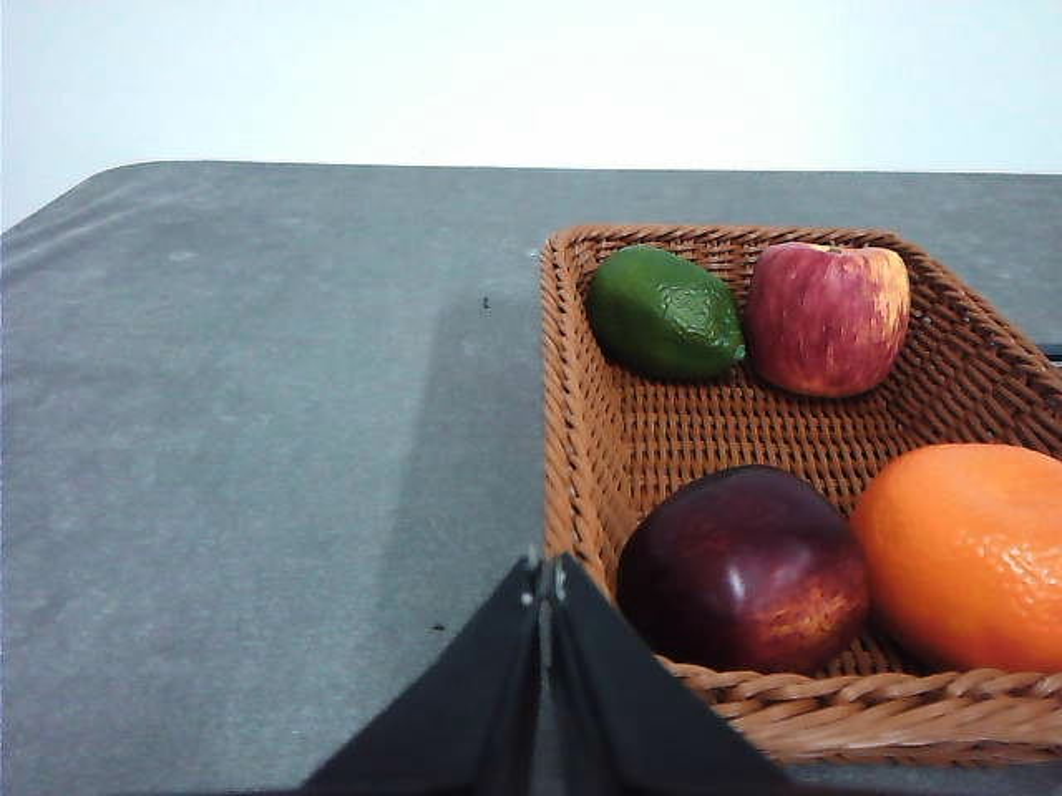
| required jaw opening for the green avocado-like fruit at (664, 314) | 5.8 centimetres |
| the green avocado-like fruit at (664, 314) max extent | 8.1 centimetres |
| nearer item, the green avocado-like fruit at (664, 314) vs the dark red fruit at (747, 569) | The dark red fruit |
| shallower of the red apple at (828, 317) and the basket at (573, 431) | The basket |
